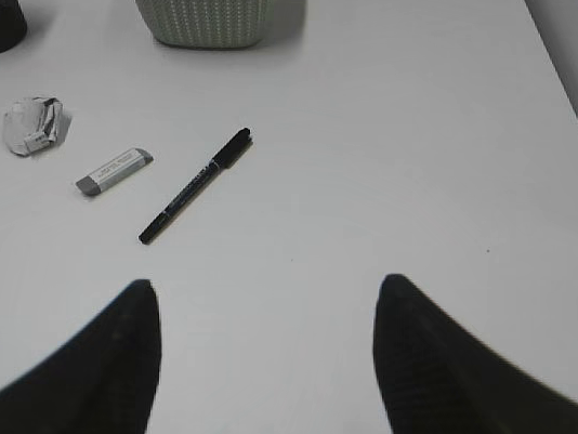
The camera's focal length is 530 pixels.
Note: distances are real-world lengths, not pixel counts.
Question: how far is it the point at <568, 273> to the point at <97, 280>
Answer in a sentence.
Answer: They're about 0.341 m apart.

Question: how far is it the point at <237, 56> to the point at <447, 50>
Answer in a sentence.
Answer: They're about 0.216 m apart.

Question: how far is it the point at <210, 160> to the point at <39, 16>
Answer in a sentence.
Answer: They're about 0.291 m apart.

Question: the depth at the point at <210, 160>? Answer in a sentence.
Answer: The point at <210, 160> sits about 0.438 m away.

